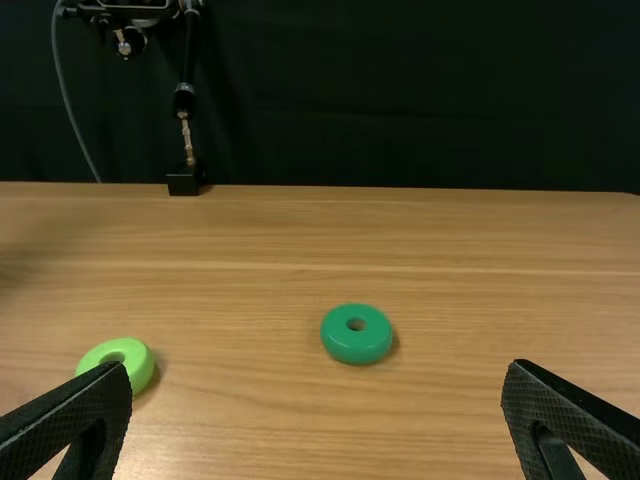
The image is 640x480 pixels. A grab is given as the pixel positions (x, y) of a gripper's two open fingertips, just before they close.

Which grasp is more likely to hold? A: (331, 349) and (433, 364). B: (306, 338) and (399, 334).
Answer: B

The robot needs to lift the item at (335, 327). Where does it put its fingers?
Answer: [[308, 335], [403, 344]]

